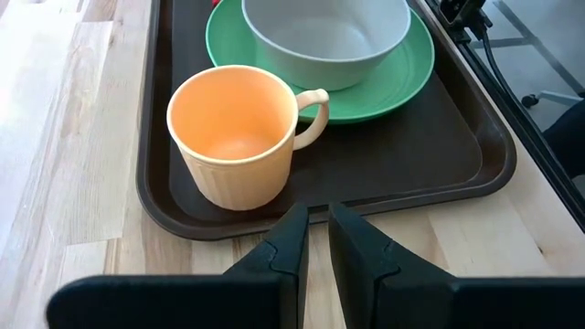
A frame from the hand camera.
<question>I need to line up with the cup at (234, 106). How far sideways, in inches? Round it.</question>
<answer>left by 2 in</answer>
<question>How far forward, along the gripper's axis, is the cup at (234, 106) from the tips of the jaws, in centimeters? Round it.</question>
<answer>14 cm</answer>
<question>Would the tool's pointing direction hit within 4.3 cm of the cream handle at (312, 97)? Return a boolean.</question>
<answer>true</answer>
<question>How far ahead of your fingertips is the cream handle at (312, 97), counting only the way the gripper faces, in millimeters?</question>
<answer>129 mm</answer>
